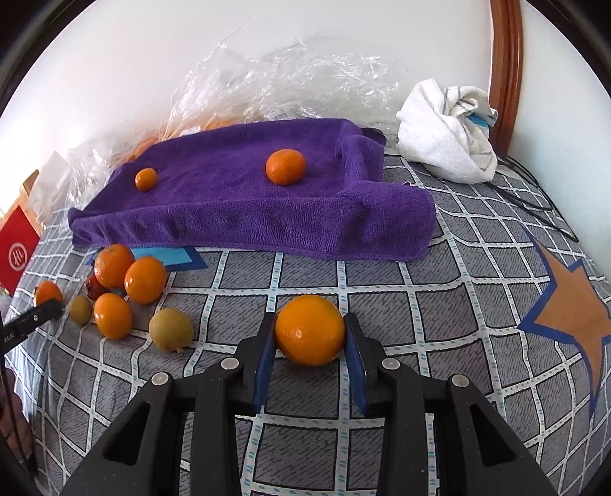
Estimate depth: the white bundled cloth at [447, 134]. [inches] Roughly is fine. Answer in a sentence.
=> Seen from the camera, the white bundled cloth at [447, 134] lies at a depth of 7 inches.
In this image, is the smooth orange at [310, 332] narrower than 2 inches? (yes/no)
=> Yes.
What is the depth value of the smooth orange at [310, 332]? [inches] Roughly is fine. Answer in a sentence.
=> The scene depth at the smooth orange at [310, 332] is 4 inches.
